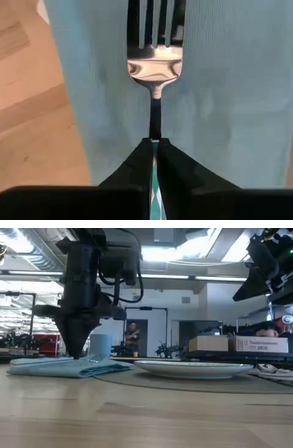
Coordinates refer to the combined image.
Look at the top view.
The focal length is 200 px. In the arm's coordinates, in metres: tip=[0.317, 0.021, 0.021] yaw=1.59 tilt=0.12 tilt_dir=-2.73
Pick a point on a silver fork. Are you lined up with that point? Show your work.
Silver fork: at (154, 64)
Going straight down, the gripper lands at: (146, 135)
Gap right in the image: about 0.003 m
Gap up in the image: about 0.044 m
Image right, in the arm's axes = (cos(yaw), sin(yaw)) = (cos(1.59), sin(1.59)) = (-0.019, 1.000)
Image up, in the arm's axes = (-sin(yaw), cos(yaw)) = (-1.000, -0.019)
Move = gap right * image right + gap up * image up = 0.003 * (-0.019, 1.000) + 0.044 * (-1.000, -0.019) = (-0.044, 0.002) m
Goal = tip + move = (0.317, 0.021) + (-0.044, 0.002) = (0.273, 0.023) m
Distance to move = sqrt((-0.044)^2 + 0.002^2) = 0.044 m
Lined up (within 0.02 m)? 0.044 >= 0.02, so no
